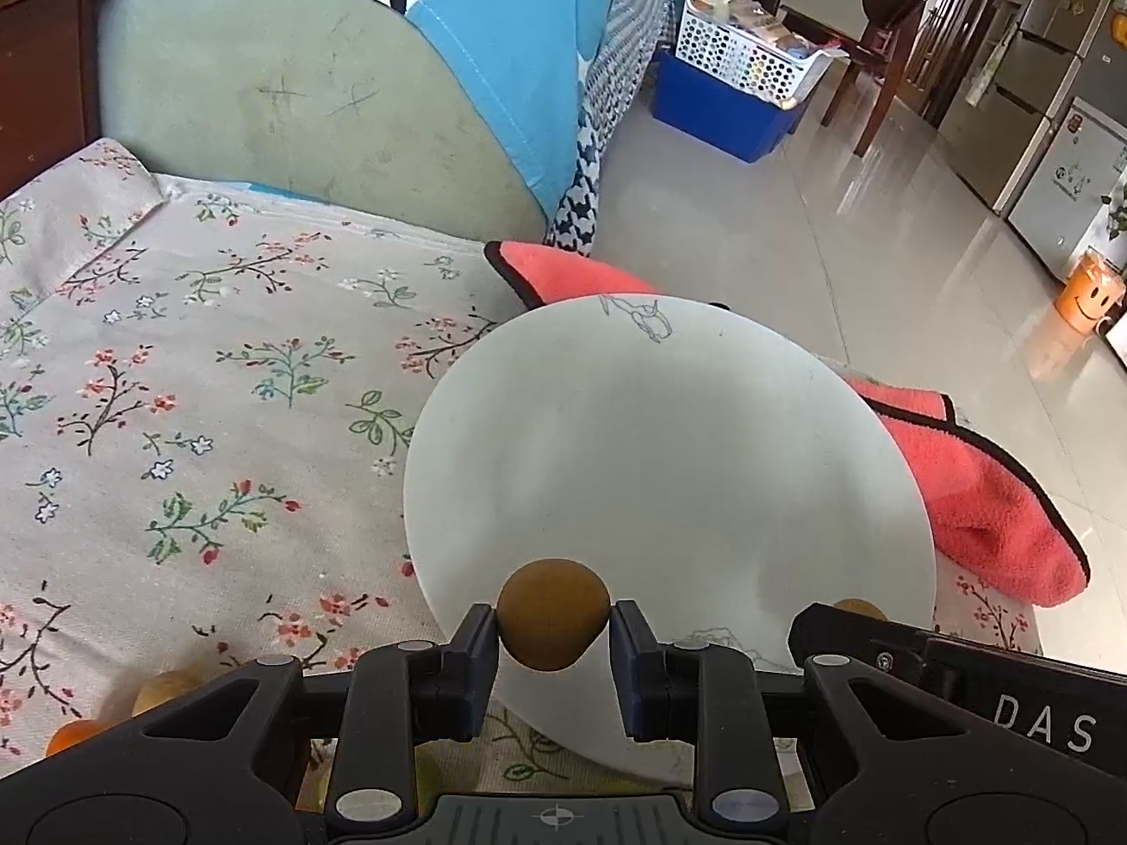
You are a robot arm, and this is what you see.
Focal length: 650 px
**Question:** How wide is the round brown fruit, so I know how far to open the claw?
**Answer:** 2.4 centimeters

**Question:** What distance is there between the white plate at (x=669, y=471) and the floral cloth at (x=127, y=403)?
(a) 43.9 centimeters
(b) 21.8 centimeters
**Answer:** b

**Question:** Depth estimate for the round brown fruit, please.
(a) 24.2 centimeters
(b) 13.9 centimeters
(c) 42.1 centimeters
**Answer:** b

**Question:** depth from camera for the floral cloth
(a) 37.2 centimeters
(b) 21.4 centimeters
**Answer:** b

